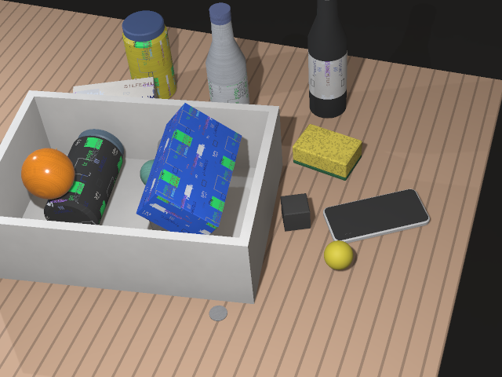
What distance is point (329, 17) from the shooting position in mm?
1254

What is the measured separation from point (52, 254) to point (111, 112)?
0.819 ft

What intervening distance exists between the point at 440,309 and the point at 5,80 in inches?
33.54

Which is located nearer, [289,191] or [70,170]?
[70,170]

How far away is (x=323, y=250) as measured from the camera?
1.192 meters

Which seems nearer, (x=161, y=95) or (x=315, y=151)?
(x=315, y=151)

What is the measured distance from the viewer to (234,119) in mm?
1242

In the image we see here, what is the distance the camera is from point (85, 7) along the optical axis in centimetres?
294.4

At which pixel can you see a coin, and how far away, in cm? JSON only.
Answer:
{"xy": [218, 312], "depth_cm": 112.9}

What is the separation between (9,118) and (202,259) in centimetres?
52.6

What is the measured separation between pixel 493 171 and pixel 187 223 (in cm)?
138.7

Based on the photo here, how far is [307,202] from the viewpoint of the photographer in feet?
3.962

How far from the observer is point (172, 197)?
1089 millimetres

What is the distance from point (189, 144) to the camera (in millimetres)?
1151

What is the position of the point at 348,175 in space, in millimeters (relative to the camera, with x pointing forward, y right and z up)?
(1283, 146, 19)

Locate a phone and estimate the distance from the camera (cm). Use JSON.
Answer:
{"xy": [376, 216], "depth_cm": 121.8}

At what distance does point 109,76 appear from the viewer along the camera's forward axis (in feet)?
4.885

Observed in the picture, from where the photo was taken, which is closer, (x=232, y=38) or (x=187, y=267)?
(x=187, y=267)

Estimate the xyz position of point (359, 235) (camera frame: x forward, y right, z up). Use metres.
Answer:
(1.196, 0.151, -0.065)
